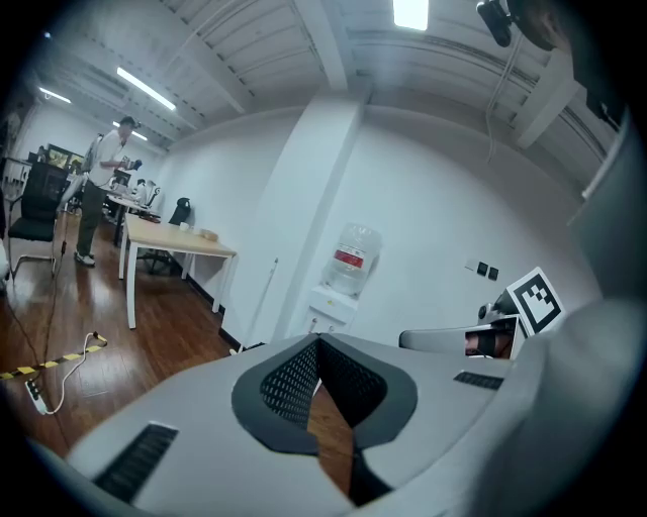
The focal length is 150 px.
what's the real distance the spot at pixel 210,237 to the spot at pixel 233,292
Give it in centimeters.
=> 88.2 centimeters
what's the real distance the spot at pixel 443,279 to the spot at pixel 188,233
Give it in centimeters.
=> 256.6 centimeters
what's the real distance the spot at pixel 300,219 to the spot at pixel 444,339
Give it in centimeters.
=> 105.0 centimeters
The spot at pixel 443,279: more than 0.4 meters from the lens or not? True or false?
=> true
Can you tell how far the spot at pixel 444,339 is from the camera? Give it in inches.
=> 4.9 inches
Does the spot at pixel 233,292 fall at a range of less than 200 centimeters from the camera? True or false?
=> true
